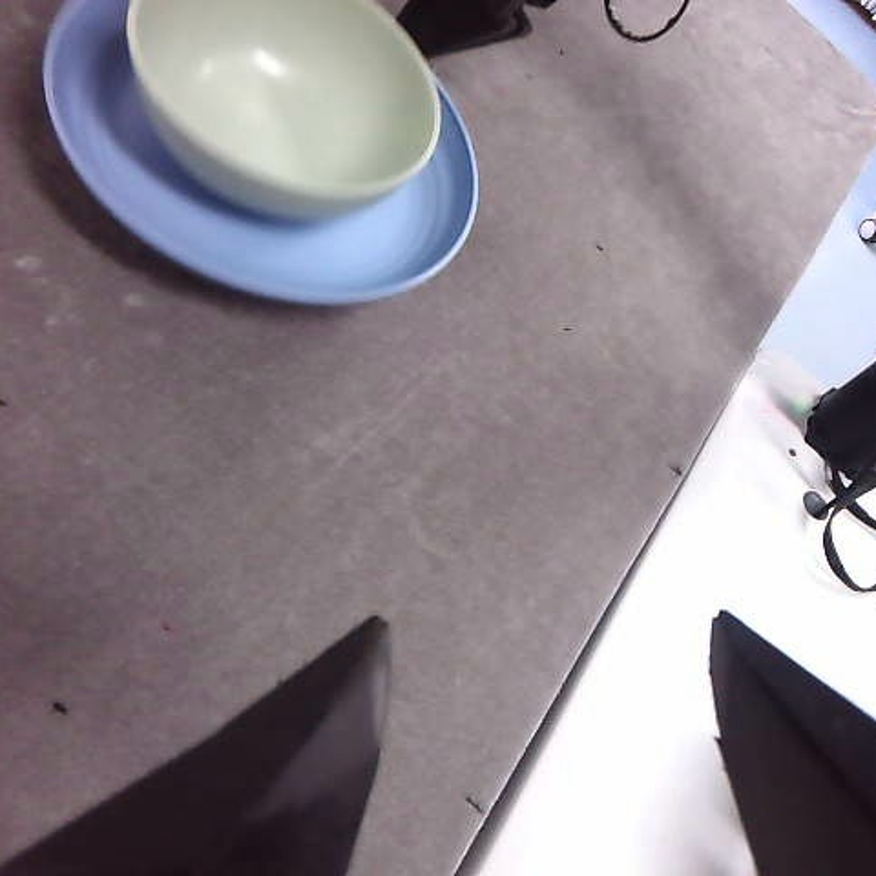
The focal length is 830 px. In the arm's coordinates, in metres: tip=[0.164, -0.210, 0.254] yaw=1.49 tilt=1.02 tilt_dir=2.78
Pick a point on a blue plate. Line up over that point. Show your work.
Blue plate: at (369, 254)
Spot straight below the gripper: (292, 864)
Offset right in the picture ~ -0.012 m (measured in the arm's xy plane; from this camera angle, the point appears right of the landing spot)
Offset up in the picture ~ 0.289 m
Picture right, in the arm's axes = (cos(yaw), sin(yaw)) = (cos(1.49), sin(1.49)) = (0.081, 0.997)
Picture up, in the arm's axes = (-sin(yaw), cos(yaw)) = (-0.997, 0.081)
Move = offset right * picture right + offset up * picture up = -0.012 * (0.081, 0.997) + 0.289 * (-0.997, 0.081) = (-0.289, 0.011) m
Target = tip + move = (0.164, -0.210) + (-0.289, 0.011) = (-0.125, -0.199) m
Distance to move = sqrt((-0.289)**2 + 0.011**2) = 0.289 m
Already lined up (within 0.02 m)? 0.289 >= 0.02, so no
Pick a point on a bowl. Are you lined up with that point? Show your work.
Bowl: at (296, 104)
Spot straight below the gripper: (292, 864)
Offset right in the picture ~ -0.066 m
Offset up in the picture ~ 0.371 m
Picture right, in the arm's axes = (cos(yaw), sin(yaw)) = (cos(1.49), sin(1.49)) = (0.081, 0.997)
Picture up, in the arm's axes = (-sin(yaw), cos(yaw)) = (-0.997, 0.081)
Move = offset right * picture right + offset up * picture up = -0.066 * (0.081, 0.997) + 0.371 * (-0.997, 0.081) = (-0.375, -0.036) m
Target = tip + move = (0.164, -0.210) + (-0.375, -0.036) = (-0.211, -0.246) m
Distance to move = sqrt((-0.375)**2 + (-0.036)**2) = 0.377 m
Lined up (within 0.02 m)? 0.377 >= 0.02, so no
